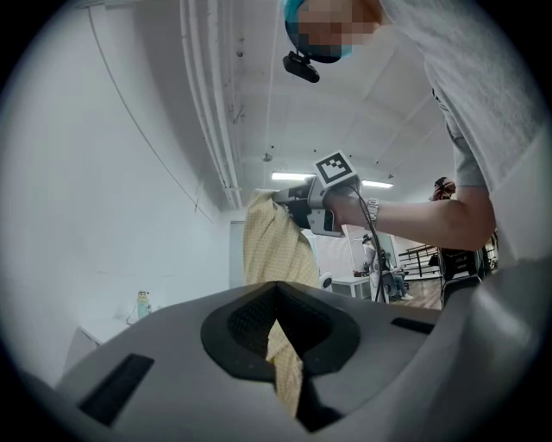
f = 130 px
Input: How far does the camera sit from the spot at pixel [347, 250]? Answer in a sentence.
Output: From the look of it, the spot at pixel [347, 250] is 3.32 meters from the camera.
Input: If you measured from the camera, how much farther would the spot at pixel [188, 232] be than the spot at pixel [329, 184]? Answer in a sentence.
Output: The range offset of the spot at pixel [188, 232] beyond the spot at pixel [329, 184] is 1.41 meters.
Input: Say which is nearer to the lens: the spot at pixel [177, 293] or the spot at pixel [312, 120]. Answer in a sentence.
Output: Between the spot at pixel [177, 293] and the spot at pixel [312, 120], the one that comes first in depth is the spot at pixel [177, 293].
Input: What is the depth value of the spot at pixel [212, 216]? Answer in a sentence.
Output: In this image, the depth of the spot at pixel [212, 216] is roughly 2.65 meters.
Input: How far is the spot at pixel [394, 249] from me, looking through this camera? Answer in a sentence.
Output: The range from the camera to the spot at pixel [394, 249] is 3.58 meters.
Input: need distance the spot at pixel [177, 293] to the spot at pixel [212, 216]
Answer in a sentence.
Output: distance from the spot at pixel [177, 293] to the spot at pixel [212, 216] is roughly 1.76 meters
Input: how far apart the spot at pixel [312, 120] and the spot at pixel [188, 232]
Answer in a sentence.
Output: Going straight from the spot at pixel [312, 120] to the spot at pixel [188, 232] covers 3.00 meters.
